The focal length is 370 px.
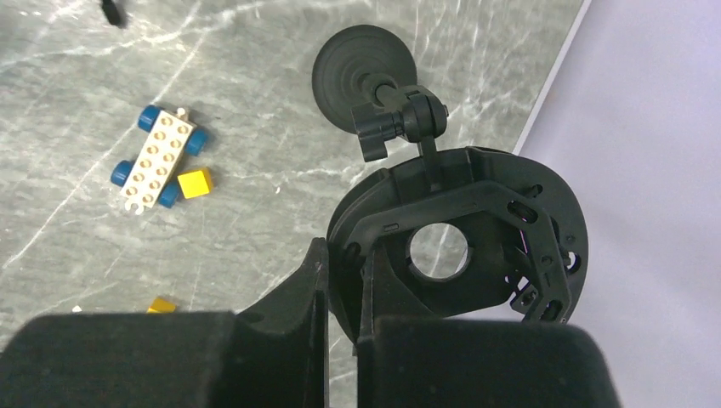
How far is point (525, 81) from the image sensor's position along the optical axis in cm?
45.7

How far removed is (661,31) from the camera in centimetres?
37.9

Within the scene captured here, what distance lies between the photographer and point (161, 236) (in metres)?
0.414

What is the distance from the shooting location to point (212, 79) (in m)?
0.383

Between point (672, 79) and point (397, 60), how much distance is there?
0.268m

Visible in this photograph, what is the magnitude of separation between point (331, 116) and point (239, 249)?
19.1cm

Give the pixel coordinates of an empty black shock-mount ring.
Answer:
(476, 229)

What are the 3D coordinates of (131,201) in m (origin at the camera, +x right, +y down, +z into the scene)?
(-0.242, -0.001, 0.376)

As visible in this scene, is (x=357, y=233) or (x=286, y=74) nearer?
(x=357, y=233)

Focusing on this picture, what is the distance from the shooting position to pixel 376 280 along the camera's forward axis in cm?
9.9

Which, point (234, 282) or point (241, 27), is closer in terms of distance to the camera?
point (241, 27)

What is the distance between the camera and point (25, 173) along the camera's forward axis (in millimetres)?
370

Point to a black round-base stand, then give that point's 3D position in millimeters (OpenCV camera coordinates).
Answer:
(364, 66), at (-3, -145, 395)

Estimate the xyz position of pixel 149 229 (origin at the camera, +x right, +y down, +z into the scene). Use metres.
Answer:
(-0.244, 0.030, 0.409)

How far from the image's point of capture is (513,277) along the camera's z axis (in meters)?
0.161

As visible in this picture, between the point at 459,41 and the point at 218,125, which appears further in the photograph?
the point at 459,41

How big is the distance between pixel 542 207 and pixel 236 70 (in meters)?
0.350

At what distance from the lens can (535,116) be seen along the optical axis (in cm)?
47.6

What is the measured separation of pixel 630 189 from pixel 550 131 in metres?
0.142
